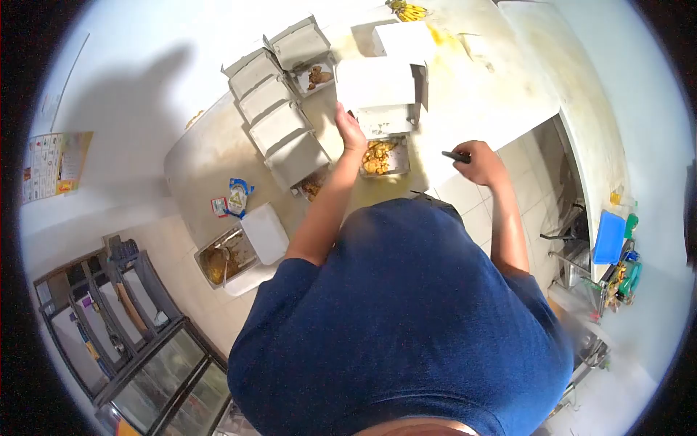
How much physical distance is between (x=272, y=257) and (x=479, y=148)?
65.4 cm

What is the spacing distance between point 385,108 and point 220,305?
1965 millimetres

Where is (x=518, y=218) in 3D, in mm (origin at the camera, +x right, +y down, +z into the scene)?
(309, 2, 361)

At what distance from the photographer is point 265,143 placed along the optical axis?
0.67 metres

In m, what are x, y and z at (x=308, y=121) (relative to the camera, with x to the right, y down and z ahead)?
(-0.171, -0.307, 0.659)

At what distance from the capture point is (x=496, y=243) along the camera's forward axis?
1.246 feet

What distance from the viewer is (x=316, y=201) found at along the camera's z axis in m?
0.44

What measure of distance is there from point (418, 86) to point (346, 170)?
0.778 feet

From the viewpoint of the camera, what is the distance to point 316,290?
30.9cm

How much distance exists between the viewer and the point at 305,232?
1.387 feet

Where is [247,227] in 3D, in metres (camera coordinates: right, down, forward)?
(-0.372, 0.034, 0.661)

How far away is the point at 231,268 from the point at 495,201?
91.4cm

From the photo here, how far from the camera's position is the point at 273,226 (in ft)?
2.19

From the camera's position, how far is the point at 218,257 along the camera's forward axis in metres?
0.76

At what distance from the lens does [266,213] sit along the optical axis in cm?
66.8

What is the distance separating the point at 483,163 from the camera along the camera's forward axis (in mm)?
365

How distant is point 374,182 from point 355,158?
0.910ft

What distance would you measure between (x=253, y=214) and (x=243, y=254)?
22.2cm
